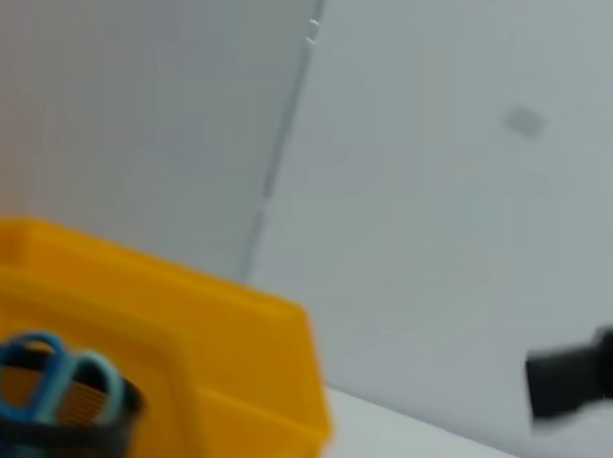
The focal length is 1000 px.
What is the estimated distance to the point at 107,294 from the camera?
56.5cm

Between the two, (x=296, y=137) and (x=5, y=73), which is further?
(x=296, y=137)

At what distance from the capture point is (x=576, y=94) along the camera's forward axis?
31.69 inches

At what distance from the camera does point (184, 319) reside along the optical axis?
0.55 meters

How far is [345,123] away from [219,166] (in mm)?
134

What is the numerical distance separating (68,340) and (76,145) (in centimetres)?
21.3

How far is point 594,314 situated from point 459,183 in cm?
15.0

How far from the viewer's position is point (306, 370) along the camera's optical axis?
0.53 metres

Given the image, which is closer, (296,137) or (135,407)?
(135,407)

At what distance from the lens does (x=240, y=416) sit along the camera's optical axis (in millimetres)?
533

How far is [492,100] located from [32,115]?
40.4 centimetres

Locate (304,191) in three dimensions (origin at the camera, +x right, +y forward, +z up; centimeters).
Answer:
(-0.1, 87.8, 3.3)

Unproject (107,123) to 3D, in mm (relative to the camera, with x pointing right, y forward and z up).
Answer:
(-127, 635, 67)

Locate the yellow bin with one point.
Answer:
(207,396)

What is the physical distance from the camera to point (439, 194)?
841mm

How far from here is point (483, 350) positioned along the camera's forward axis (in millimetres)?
834

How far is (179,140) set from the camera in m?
0.72

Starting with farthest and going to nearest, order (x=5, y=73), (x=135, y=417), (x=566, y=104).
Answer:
(x=566, y=104)
(x=5, y=73)
(x=135, y=417)
